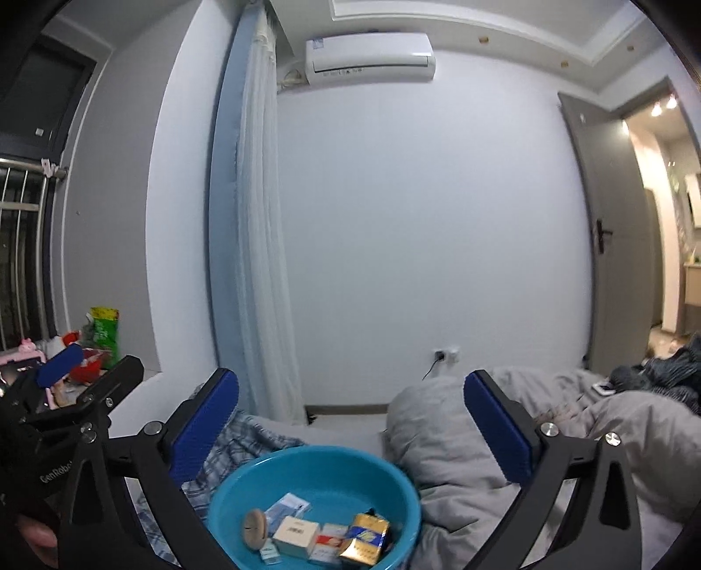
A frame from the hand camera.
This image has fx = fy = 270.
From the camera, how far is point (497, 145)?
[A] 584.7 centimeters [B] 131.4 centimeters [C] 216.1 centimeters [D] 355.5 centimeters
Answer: B
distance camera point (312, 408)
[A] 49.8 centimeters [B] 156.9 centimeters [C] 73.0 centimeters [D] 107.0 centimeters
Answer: B
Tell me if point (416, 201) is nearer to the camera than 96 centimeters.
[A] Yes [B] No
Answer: B
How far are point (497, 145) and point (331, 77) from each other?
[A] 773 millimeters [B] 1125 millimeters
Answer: B
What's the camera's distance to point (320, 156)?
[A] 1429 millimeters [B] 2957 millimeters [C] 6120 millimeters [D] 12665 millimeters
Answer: A
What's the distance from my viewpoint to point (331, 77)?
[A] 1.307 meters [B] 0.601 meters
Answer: A
